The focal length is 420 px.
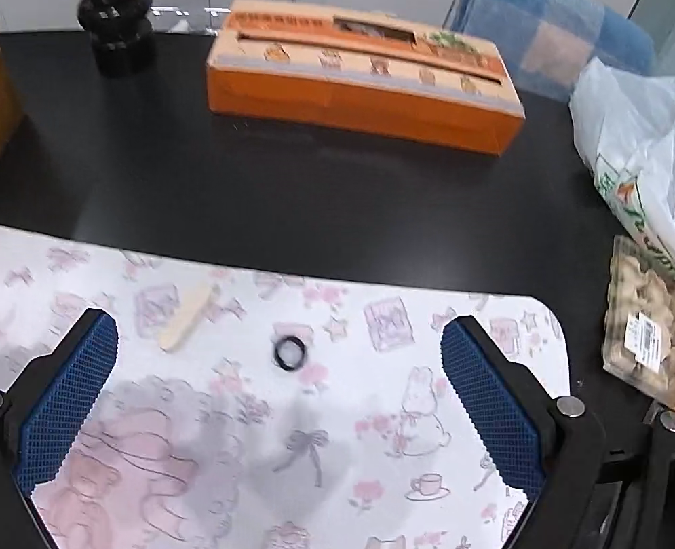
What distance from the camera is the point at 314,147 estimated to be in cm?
41.0

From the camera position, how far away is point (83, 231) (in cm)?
32.4

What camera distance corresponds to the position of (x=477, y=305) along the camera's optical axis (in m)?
0.37

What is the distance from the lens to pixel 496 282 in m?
0.38

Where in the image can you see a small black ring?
(290,352)

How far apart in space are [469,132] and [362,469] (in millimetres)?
350

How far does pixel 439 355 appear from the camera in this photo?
0.34 m

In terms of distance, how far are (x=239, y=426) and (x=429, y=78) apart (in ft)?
1.21

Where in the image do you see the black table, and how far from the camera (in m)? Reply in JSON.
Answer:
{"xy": [277, 184], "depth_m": 0.383}

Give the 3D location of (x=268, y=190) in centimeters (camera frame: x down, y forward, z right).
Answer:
(-7.8, 37.9, -6.4)

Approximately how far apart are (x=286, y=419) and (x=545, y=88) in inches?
28.92

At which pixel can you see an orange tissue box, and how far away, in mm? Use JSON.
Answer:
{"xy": [365, 76], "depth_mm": 372}

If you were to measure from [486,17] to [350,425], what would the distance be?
2.117ft

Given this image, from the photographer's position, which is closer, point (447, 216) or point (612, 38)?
point (447, 216)

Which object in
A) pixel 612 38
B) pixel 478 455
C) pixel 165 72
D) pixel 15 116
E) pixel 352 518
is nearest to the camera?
pixel 352 518

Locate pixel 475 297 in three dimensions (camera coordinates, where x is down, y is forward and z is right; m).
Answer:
(0.024, 0.371, 0.128)

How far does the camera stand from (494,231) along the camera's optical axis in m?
0.41

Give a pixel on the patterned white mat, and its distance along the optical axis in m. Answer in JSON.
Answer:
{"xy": [344, 463], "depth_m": 0.292}

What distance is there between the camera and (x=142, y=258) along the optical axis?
0.33 m

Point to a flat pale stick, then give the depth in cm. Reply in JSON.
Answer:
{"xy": [186, 317], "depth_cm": 31.5}

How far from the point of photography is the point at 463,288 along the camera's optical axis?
0.37m

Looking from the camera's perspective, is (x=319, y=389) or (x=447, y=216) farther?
(x=447, y=216)
